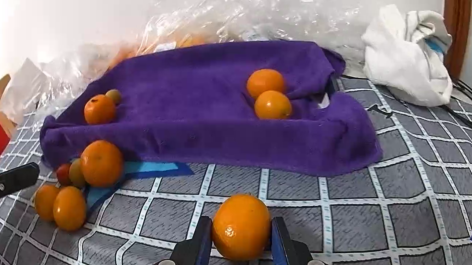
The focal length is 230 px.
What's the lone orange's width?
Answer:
About 1.1 inches
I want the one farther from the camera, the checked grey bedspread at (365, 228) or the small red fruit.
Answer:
The small red fruit
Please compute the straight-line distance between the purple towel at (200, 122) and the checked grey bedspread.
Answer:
About 5.3 inches
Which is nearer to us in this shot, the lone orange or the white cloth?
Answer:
The lone orange
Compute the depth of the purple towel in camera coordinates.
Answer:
About 6.4 inches
